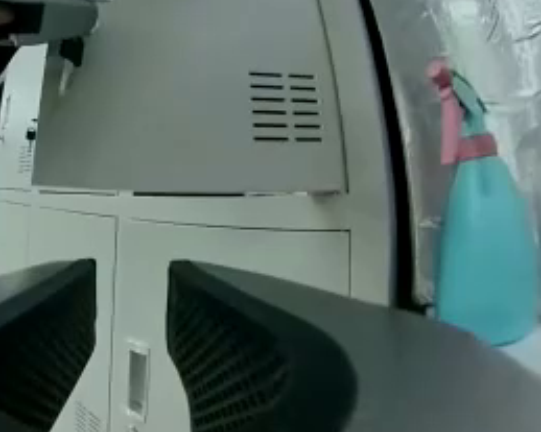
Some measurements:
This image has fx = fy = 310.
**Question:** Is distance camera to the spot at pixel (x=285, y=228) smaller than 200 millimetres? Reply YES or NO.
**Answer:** NO

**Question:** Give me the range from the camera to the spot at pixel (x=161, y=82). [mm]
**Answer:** About 205 millimetres from the camera.

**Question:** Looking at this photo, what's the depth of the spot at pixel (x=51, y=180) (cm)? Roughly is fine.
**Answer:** About 18 centimetres from the camera.

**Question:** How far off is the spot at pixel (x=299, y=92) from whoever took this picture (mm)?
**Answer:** It's 261 millimetres away.

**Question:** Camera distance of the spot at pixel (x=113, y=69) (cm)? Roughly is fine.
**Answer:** Its depth is about 19 centimetres.

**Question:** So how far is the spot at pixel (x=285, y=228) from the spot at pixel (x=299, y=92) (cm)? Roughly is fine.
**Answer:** They're about 12 centimetres apart.

